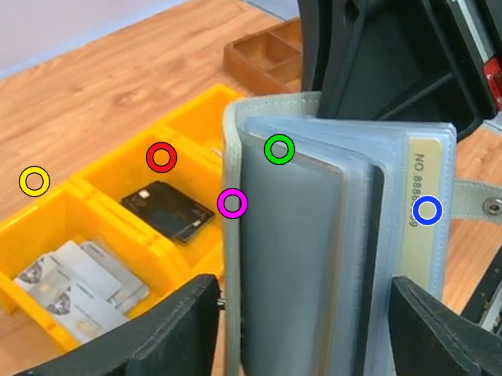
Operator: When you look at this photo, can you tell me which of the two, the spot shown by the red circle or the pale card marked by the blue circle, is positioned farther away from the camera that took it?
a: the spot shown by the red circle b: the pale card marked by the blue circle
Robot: a
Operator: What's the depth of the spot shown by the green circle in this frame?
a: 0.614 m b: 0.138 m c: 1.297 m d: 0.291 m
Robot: b
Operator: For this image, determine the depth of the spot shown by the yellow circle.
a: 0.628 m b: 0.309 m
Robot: a
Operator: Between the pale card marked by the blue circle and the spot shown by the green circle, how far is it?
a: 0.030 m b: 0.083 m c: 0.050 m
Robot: c
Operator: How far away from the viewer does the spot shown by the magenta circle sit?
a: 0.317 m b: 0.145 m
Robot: b
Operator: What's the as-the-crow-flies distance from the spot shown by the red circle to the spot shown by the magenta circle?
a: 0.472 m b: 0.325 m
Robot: a
